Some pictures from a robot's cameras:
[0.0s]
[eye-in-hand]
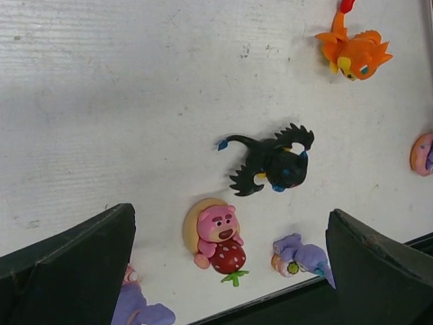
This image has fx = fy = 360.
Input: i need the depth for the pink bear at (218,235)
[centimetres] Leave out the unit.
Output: 30.7
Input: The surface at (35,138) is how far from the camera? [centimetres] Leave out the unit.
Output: 25.9
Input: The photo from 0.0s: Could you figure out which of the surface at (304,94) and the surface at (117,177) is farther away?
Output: surface at (304,94)
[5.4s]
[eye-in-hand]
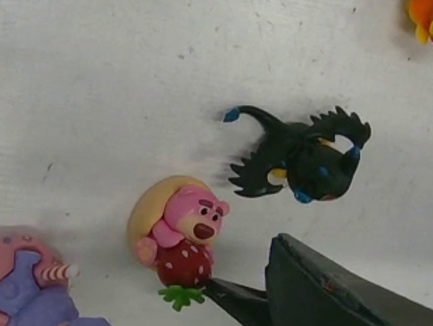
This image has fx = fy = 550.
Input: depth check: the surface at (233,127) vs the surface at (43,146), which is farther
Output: surface at (233,127)
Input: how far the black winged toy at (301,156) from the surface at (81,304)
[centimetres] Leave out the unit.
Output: 16.0
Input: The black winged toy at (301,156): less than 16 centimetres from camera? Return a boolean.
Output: False
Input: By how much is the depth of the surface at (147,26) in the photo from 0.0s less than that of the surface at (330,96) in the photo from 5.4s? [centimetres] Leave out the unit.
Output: 10.4
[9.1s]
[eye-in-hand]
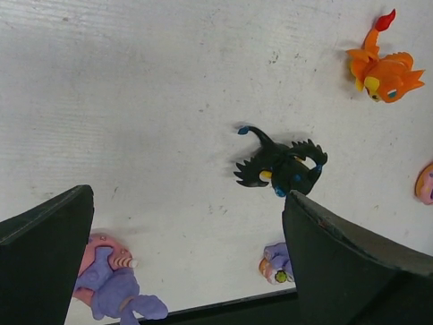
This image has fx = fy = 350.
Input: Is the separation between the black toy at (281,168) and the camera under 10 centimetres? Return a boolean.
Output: False
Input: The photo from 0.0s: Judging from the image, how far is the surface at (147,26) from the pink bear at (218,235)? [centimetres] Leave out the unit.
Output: 17.8
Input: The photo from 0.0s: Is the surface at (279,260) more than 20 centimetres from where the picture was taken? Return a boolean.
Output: True
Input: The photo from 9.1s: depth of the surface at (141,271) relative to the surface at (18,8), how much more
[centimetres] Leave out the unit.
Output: 11.6
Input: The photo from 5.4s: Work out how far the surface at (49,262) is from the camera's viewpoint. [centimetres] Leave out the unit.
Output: 29.5
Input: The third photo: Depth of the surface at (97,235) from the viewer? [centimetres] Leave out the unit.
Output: 28.9
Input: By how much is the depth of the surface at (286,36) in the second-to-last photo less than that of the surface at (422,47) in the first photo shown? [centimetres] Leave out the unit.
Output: 8.6
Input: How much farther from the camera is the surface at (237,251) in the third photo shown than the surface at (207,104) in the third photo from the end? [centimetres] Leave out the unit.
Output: 6.4
